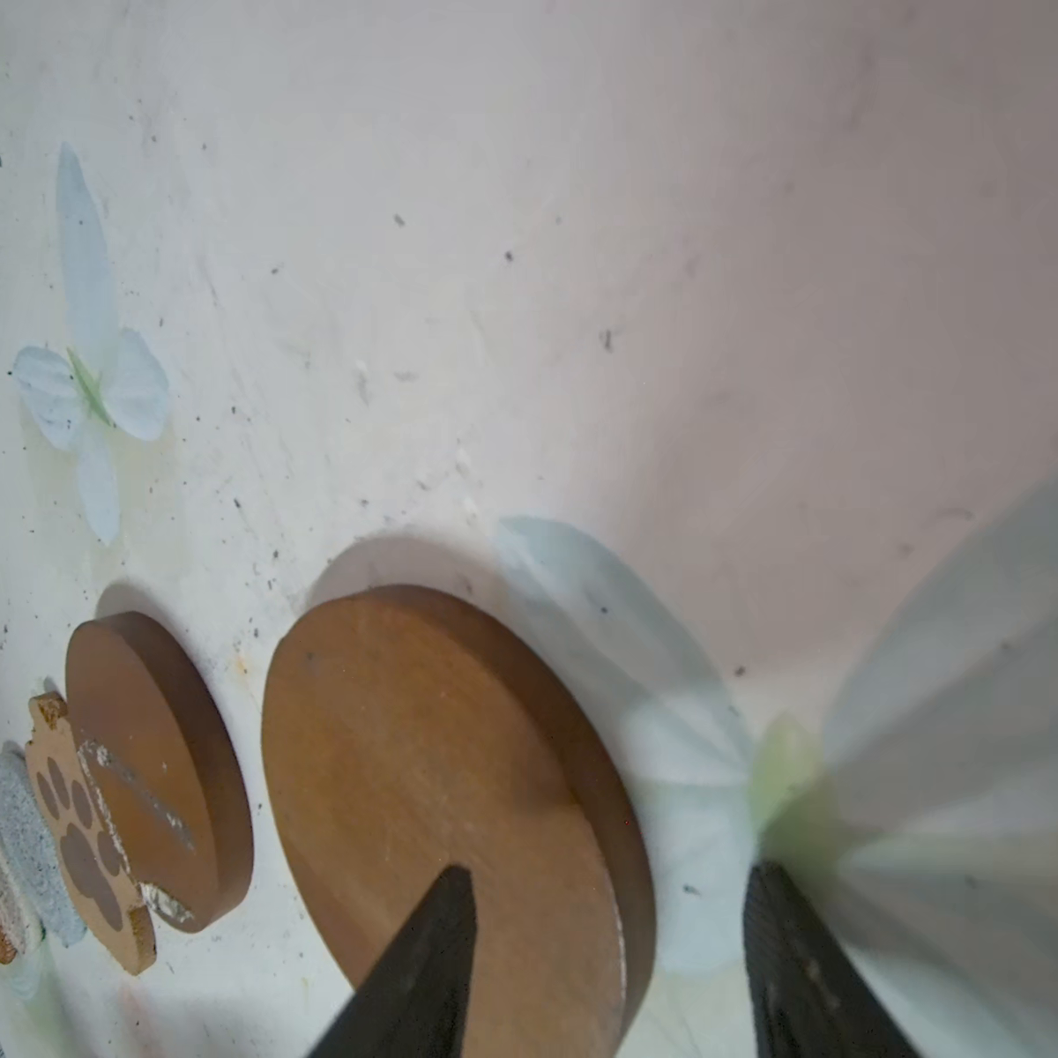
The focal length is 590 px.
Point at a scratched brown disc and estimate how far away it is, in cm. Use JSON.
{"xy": [152, 740], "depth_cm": 19.1}
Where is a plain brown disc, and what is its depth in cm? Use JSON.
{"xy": [435, 758], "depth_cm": 11.6}
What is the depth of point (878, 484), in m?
0.08
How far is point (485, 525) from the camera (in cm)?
11.3
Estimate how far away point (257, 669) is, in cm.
17.0
